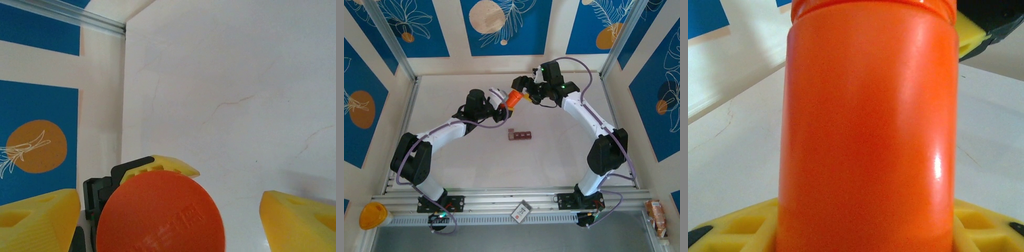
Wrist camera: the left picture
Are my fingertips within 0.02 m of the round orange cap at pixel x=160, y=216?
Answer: Yes
